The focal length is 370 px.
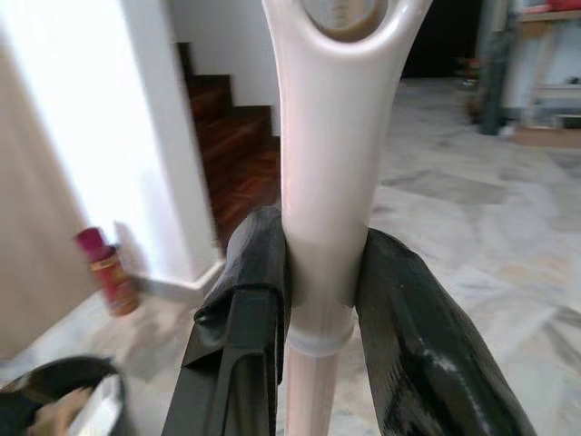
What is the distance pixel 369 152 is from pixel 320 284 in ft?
0.113

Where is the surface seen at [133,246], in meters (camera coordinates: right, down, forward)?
(-0.528, 0.101, 1.221)

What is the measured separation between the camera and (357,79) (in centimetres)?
6.2

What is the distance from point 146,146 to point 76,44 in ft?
0.934

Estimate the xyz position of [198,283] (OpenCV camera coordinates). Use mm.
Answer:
(-308, 218, 1192)

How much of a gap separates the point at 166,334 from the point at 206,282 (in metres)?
0.197

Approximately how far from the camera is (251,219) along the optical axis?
0.095 m

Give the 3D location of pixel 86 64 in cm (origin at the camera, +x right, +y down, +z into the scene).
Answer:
(-51.5, -37.5, 91.9)

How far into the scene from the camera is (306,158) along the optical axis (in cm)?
7.2

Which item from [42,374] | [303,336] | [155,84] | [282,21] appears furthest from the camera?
[155,84]

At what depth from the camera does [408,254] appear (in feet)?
0.258

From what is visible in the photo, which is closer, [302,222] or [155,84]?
[302,222]

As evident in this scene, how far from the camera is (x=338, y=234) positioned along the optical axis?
8.0 cm

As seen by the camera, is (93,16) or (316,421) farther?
(93,16)

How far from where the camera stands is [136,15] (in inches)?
33.94

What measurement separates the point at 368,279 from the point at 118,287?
1.251m

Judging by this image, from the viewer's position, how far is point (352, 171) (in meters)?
0.072

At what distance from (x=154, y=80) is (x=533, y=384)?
3.915 ft

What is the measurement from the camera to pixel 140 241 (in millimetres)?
1191

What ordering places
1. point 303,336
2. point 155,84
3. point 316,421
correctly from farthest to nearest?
point 155,84 → point 316,421 → point 303,336

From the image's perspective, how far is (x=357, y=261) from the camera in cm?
8.7

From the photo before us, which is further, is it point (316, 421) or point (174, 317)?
point (174, 317)
